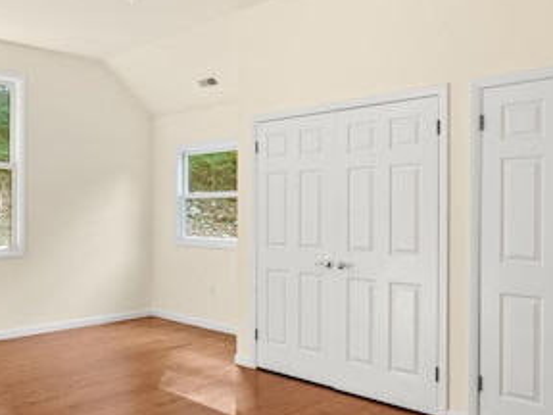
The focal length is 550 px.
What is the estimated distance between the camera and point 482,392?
11.5 ft

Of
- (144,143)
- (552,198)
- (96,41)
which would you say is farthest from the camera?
(144,143)

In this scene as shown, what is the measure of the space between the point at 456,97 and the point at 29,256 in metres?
4.30

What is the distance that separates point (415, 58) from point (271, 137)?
1254mm

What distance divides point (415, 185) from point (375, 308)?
2.91ft

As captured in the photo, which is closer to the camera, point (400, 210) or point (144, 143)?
point (400, 210)

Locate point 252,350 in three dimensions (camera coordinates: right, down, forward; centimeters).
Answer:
(-23, 121, 465)

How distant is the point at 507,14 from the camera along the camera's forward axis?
11.3ft

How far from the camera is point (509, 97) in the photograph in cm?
344

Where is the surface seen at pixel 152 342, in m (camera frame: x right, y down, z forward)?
(-1.25, 1.34, 5.33)

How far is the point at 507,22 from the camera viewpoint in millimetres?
3442

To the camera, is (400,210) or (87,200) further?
(87,200)

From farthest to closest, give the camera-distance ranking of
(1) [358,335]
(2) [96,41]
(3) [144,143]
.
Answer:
1. (3) [144,143]
2. (2) [96,41]
3. (1) [358,335]

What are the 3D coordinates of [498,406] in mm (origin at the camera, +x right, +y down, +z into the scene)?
(1260, 1166, 3457)

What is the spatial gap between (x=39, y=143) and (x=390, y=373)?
13.5 ft

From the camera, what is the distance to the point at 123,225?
253 inches

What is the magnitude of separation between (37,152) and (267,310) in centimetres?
301

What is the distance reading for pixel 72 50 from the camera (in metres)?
5.74

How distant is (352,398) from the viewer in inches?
157

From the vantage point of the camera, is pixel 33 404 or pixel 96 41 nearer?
pixel 33 404

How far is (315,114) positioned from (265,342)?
188 cm

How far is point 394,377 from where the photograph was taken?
3.85 metres

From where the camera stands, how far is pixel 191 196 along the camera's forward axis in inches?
255
